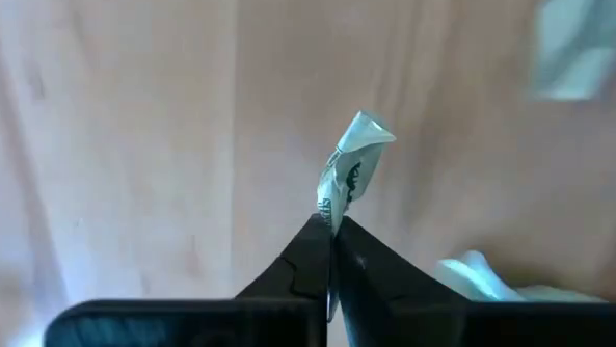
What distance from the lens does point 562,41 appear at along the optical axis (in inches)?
3.59

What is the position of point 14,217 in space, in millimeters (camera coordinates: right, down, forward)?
(-133, 20, 149)

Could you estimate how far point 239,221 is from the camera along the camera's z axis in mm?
132

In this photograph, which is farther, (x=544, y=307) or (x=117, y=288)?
(x=117, y=288)

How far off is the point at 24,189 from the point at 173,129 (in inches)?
3.17

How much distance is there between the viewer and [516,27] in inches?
3.61

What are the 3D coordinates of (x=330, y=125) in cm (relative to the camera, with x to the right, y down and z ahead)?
(0.7, -1.6, 11.1)

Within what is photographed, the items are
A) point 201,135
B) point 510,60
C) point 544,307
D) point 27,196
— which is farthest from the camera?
point 27,196

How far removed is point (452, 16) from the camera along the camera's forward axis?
0.305 ft

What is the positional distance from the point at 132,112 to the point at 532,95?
13.0 centimetres

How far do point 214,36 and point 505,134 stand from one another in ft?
0.312

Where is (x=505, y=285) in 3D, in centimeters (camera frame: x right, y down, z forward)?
(7.2, 4.1, 12.2)

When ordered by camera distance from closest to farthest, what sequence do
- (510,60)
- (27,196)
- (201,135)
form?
(510,60), (201,135), (27,196)

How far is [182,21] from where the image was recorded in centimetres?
10.4

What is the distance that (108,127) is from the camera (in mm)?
123

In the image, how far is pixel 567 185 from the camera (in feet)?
0.352

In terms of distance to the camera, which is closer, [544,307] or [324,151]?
[544,307]

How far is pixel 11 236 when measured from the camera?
15.4cm

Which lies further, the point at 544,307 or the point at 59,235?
the point at 59,235

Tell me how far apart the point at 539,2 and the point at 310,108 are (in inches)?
2.68

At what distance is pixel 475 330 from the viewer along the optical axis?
0.119 feet
